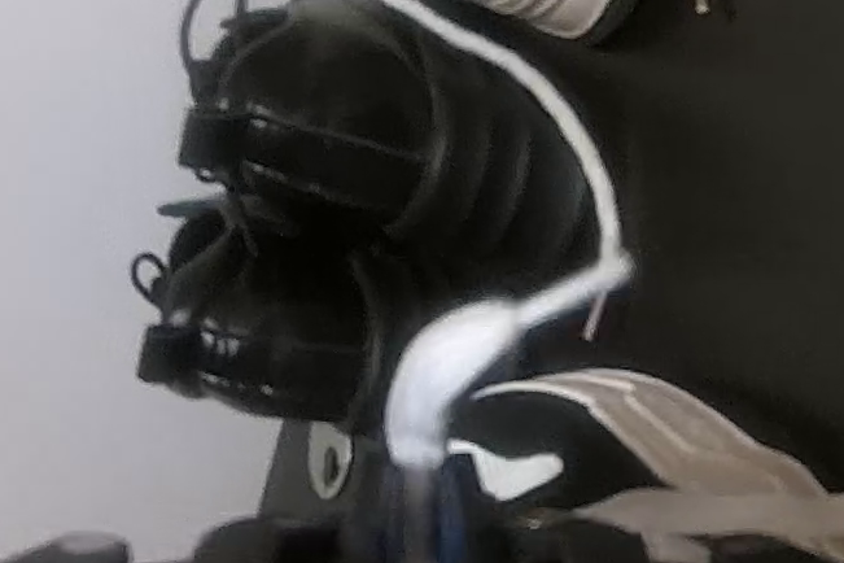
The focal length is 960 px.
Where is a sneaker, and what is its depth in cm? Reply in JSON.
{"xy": [333, 110], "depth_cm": 33.5}
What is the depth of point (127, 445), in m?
0.614
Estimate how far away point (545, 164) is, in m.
0.353
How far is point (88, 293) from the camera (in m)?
0.574
